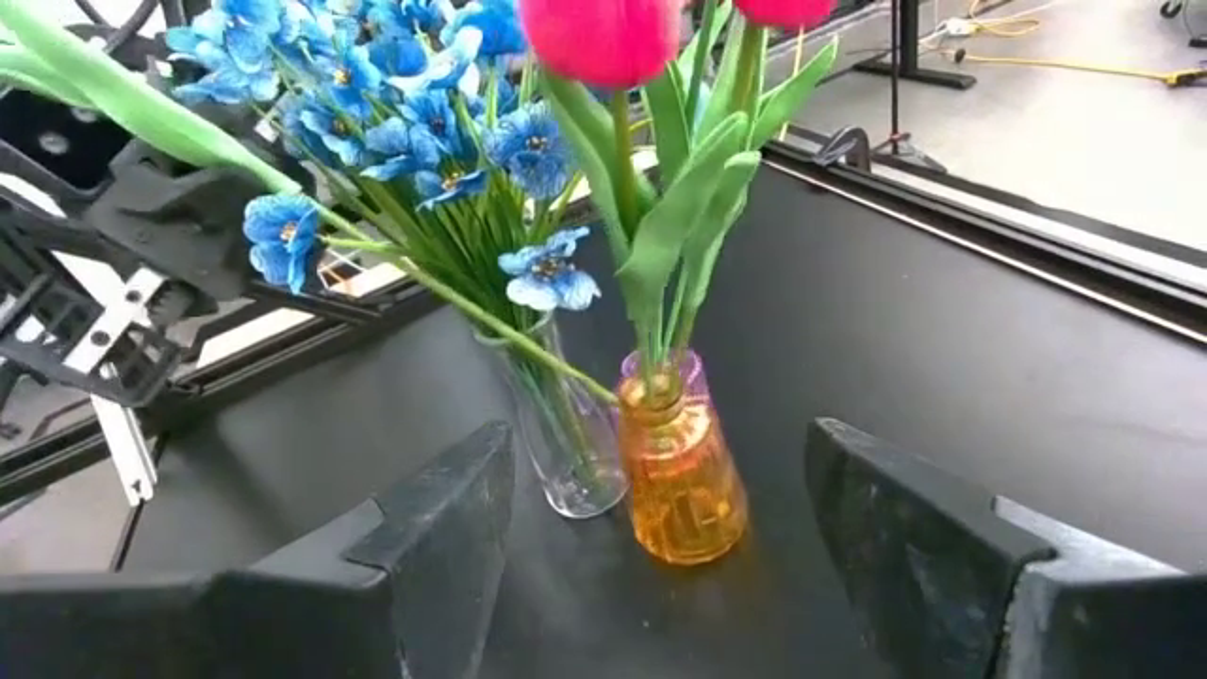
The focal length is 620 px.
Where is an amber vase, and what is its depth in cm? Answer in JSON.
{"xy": [685, 483], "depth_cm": 31.6}
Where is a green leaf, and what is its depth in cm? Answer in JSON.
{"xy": [781, 102], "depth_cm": 22.6}
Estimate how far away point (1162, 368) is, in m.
0.367
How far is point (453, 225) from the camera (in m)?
0.255
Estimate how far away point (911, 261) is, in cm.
51.8
